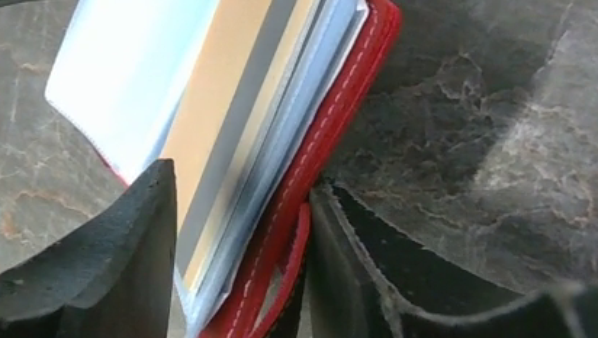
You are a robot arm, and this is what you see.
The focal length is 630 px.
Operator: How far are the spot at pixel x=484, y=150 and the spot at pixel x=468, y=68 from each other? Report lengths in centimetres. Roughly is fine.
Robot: 2 cm
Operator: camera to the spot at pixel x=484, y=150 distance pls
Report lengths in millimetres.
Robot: 146 mm
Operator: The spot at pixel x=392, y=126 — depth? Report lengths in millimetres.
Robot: 159 mm
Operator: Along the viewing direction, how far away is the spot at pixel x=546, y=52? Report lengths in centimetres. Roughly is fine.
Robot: 14 cm
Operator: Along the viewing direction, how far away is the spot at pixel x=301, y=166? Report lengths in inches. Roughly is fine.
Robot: 6 in
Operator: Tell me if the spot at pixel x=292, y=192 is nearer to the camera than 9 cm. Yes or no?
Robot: no
